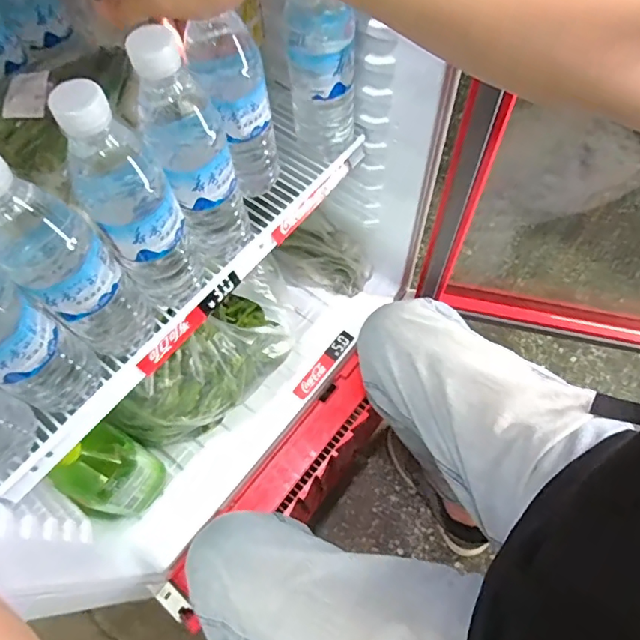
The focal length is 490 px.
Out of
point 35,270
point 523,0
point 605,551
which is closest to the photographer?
point 523,0

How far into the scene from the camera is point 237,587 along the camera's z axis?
1.670 feet

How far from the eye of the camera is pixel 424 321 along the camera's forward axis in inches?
24.92

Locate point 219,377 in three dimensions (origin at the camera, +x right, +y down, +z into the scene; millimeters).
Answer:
(-123, 70, 602)

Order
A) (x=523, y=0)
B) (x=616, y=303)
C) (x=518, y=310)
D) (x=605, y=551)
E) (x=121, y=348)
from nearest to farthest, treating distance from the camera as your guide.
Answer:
(x=523, y=0), (x=605, y=551), (x=121, y=348), (x=518, y=310), (x=616, y=303)

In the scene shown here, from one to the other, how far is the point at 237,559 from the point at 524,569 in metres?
0.28

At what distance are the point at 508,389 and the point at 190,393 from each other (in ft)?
1.21

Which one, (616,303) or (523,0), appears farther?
(616,303)

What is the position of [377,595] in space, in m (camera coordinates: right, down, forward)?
(0.057, 0.275, 0.490)

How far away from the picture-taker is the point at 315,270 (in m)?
0.78

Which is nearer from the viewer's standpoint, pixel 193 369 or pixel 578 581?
pixel 578 581

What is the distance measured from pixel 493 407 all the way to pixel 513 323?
0.852 ft

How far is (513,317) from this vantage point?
761mm

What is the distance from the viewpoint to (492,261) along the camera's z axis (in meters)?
1.22

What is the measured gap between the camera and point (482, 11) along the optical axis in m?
0.28

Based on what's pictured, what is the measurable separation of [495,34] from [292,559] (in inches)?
19.47

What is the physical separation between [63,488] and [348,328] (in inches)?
17.22

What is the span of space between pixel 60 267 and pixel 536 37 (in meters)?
0.33

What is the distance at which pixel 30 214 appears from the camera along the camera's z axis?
0.31 meters

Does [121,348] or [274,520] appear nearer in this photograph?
[121,348]

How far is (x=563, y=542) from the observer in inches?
15.65

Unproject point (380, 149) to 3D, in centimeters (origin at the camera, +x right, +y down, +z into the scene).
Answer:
(6.9, -19.5, 56.3)

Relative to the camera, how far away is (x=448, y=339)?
601 millimetres
